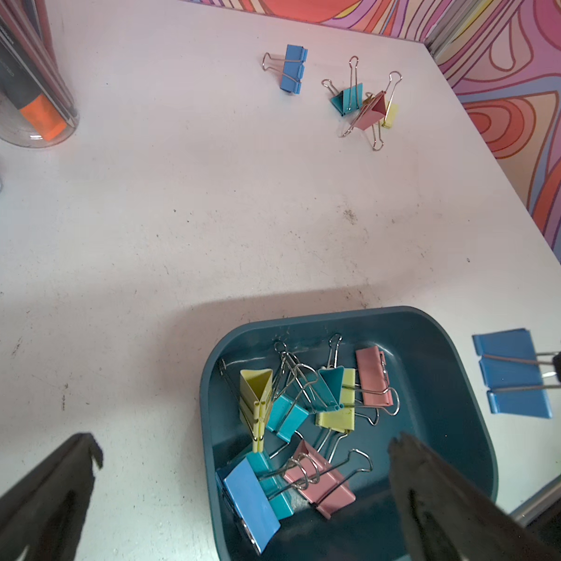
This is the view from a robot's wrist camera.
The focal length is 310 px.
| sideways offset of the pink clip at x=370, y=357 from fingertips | Right: 12.9 cm |
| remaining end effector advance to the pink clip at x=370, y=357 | 18.0 cm |
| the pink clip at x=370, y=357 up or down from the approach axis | Down |
